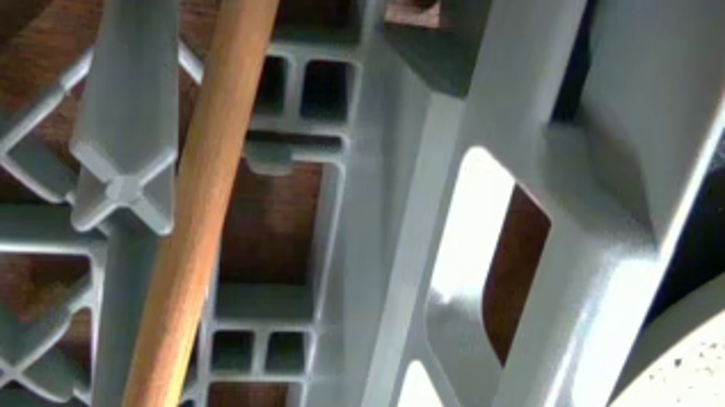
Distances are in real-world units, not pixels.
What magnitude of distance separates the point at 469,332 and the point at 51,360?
0.102 metres

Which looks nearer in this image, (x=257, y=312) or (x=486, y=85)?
(x=486, y=85)

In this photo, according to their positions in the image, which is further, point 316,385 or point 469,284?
point 316,385

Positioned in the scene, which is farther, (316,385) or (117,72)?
(316,385)

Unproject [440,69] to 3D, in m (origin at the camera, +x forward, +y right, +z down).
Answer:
(0.125, 0.012, -0.022)

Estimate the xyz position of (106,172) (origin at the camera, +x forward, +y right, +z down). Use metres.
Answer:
(0.071, -0.025, -0.003)

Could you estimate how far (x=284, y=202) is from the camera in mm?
180

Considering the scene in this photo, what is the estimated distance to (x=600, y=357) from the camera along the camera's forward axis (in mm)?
88

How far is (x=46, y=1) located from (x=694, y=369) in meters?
0.206

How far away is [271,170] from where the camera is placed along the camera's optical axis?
0.500 feet

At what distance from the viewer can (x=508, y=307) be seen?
214 mm

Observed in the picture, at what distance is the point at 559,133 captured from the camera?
3.74 inches

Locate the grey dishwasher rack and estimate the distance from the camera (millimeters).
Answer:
(586,190), 88 millimeters

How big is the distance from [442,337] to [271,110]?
61mm

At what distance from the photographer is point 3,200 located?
0.520 ft

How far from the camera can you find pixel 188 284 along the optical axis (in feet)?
0.288

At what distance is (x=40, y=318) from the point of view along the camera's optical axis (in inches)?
6.44

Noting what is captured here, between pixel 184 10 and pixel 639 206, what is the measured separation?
9.6 centimetres
